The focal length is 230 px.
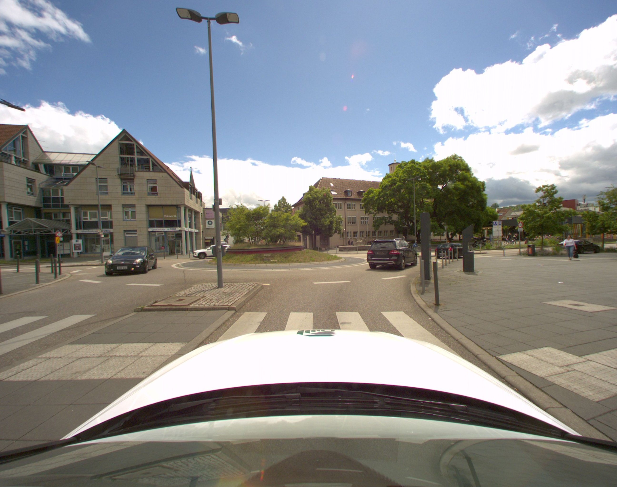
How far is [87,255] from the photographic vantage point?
2997 centimetres

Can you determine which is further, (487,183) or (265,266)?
(487,183)

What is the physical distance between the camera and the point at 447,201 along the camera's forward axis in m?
38.0

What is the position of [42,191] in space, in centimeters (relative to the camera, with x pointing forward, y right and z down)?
(3009, -3519, -649)

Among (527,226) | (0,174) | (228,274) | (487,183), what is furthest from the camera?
(487,183)

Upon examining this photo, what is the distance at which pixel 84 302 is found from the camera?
6.31m

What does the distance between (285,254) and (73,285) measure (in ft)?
37.6

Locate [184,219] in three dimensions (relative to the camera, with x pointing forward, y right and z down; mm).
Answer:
(34435, -19121, -3371)

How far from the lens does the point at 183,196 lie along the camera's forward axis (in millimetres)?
32119

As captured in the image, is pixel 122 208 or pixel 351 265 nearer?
pixel 351 265

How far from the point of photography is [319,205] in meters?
43.9

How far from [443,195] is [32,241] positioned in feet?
198

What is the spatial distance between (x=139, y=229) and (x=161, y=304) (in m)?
32.3

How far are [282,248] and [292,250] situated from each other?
1.04 metres

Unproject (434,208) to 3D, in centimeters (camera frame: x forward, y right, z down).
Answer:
(4428, 2327, -633)

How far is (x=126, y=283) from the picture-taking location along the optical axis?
9407 millimetres

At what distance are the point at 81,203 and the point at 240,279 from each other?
3314cm

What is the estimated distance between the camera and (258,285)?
301 inches

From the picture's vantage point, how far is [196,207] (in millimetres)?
39274

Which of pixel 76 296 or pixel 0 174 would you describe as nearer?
pixel 76 296

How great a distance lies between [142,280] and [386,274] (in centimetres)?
1100

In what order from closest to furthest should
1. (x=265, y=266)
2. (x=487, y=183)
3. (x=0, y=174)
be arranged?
(x=265, y=266)
(x=0, y=174)
(x=487, y=183)

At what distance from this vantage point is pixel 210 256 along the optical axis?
26787 millimetres
